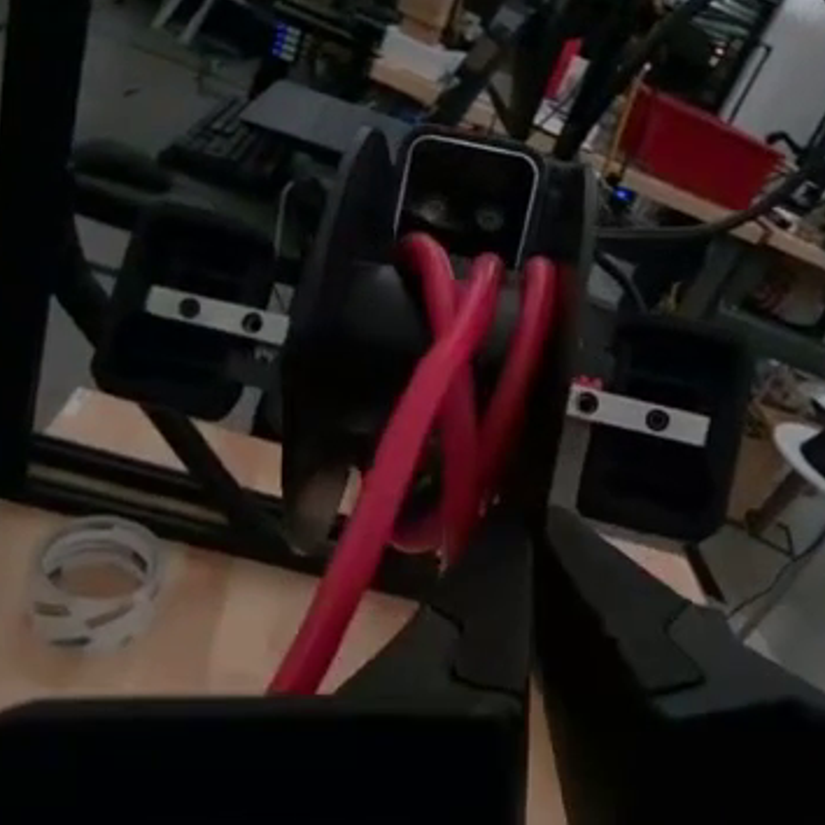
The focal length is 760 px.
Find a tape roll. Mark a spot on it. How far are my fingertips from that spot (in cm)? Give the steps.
Where the fingertips would meet: pixel (530, 538), depth ≈ 10.9 cm
Tape roll: pixel (89, 623), depth ≈ 53.4 cm
Ahead = object depth − fingertip depth = 53.4 − 10.9 = 42.5 cm
Right of the fingertips ≈ -27.0 cm
Down from the fingertips ≈ 13.3 cm
Distance = √(ahead² + right² + down²) = √(42.5² + (-27.0)² + 13.3²) = 52.1 cm
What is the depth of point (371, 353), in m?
0.150
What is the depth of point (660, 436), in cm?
21.8
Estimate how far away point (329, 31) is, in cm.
327.7
